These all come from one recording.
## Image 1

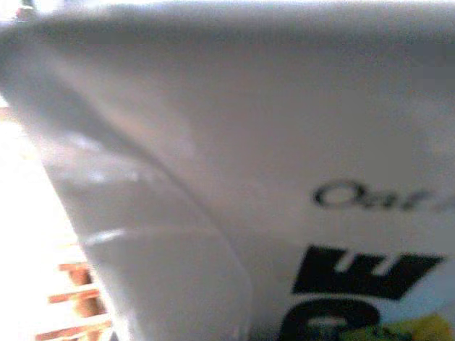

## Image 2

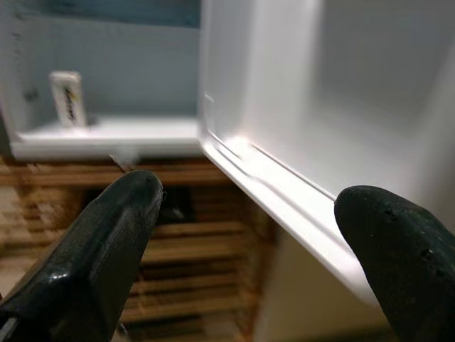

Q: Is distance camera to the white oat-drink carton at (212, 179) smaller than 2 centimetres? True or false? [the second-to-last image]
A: false
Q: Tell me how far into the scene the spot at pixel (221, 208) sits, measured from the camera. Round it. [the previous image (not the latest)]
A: The spot at pixel (221, 208) sits about 5 centimetres away.
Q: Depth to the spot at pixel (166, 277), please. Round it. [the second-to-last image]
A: It's roughly 6 centimetres from the lens.
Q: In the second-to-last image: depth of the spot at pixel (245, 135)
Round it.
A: Depth: 5 centimetres.
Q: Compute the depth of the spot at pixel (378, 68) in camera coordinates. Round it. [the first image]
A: It's 4 centimetres away.
